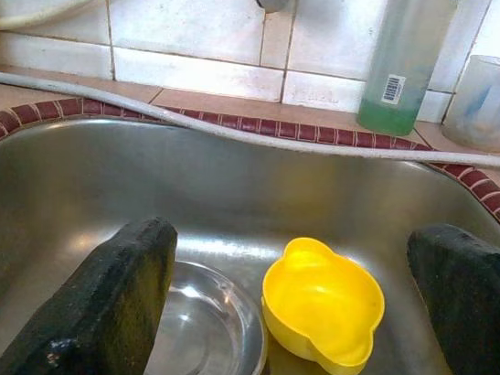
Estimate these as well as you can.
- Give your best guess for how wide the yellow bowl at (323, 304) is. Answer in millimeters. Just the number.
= 103
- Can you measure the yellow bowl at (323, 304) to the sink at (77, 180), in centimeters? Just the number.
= 26.1
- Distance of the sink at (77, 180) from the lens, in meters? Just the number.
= 0.344
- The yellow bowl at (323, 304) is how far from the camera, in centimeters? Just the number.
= 34.4
